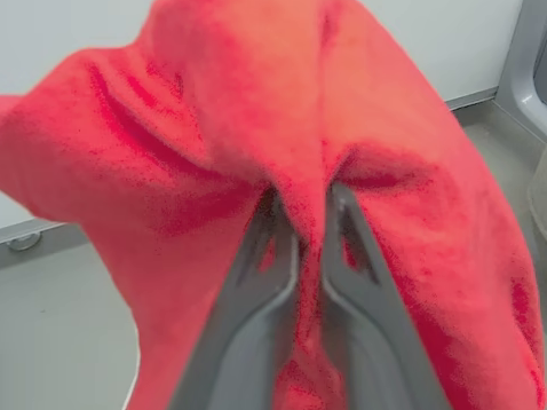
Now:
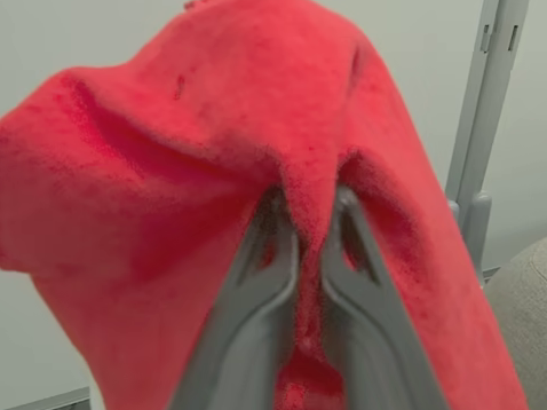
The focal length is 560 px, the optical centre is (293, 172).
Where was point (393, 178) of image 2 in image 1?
moved
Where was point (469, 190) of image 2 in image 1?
out of view
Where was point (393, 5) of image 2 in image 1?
out of view
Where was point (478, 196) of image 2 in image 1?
out of view
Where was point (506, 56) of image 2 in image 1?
out of view
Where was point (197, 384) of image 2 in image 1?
on the gripper
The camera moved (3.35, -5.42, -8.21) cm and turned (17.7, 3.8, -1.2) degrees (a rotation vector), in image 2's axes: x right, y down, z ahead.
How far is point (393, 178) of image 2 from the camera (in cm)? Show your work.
Same point in image 1: it moved, so can't triangulate
Estimated depth ~ 10.3 cm
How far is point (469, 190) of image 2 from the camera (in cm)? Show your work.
Same point in image 1: out of view, so can't triangulate
Estimated depth ~ 84.1 cm
